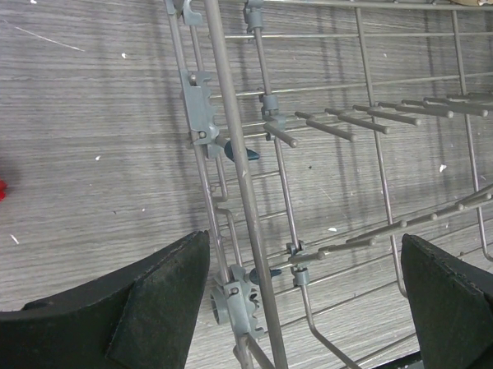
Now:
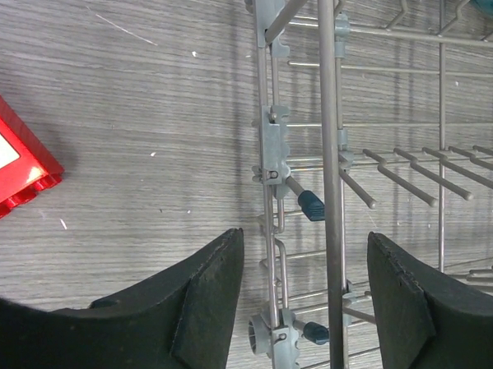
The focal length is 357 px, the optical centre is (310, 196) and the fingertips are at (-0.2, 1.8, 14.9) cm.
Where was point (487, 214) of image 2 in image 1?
[434, 174]
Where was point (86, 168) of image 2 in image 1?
[30, 180]
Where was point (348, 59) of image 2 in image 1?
[272, 30]
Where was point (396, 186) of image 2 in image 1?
[339, 152]
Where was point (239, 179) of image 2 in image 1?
[189, 171]
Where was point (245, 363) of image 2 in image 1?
[212, 339]
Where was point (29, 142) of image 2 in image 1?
out of view
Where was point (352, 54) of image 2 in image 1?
[276, 27]
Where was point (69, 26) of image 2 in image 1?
out of view
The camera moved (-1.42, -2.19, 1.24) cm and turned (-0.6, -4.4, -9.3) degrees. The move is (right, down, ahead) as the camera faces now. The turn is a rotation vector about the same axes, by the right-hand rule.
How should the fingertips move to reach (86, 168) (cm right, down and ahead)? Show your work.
Match in image 1: (30, 180)
Lens distortion: small
Corrected for the turn = (30, 180) rotated by (0.6, 4.4, 9.3) degrees = (78, 137)
Parallax in y = 137 - 168 = -31 px
Pixels from centre = 137 - 196 = -59 px
Depth = (focal length · move down - pixels from centre · move ahead) / parallax = (357 · (-2.19) - (-59) · 1.24) / (-31) = (-781.83 - (-73.16)) / (-31) = -708.67 / (-31) = 22.9 cm
Right of the camera = (x - centre x) · depth / focal length = (86 - 310) · 22.9 / 357 = -14.4 cm
Down from the camera = (y - centre y) · depth / focal length = (168 - 196) · 22.9 / 357 = -1.8 cm
Offset = (right, down, depth) - fingertips = (-14.4, -1.8, 22.9) - (-0.2, 1.8, 14.9) = (-14.2, -3.6, 8.0) cm
If I closed now, would that point be between the fingertips? no
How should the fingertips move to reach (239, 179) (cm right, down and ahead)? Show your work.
Match in image 1: (189, 171)
Lens distortion: small
Corrected for the turn = (189, 171) rotated by (0.6, 4.4, 9.3) degrees = (224, 151)
Parallax in y = 151 - 179 = -28 px
Pixels from centre = 151 - 196 = -45 px
Depth = (focal length · move down - pixels from centre · move ahead) / parallax = (357 · (-2.19) - (-45) · 1.24) / (-28) = (-781.83 - (-55.8)) / (-28) = -726.03 / (-28) = 25.9 cm
Right of the camera = (x - centre x) · depth / focal length = (239 - 310) · 25.9 / 357 = -5.2 cm
Down from the camera = (y - centre y) · depth / focal length = (179 - 196) · 25.9 / 357 = -1.2 cm
Offset = (right, down, depth) - fingertips = (-5.2, -1.2, 25.9) - (-0.2, 1.8, 14.9) = (-5.0, -3.0, 11.0) cm
If I closed now, would that point be between the fingertips? no
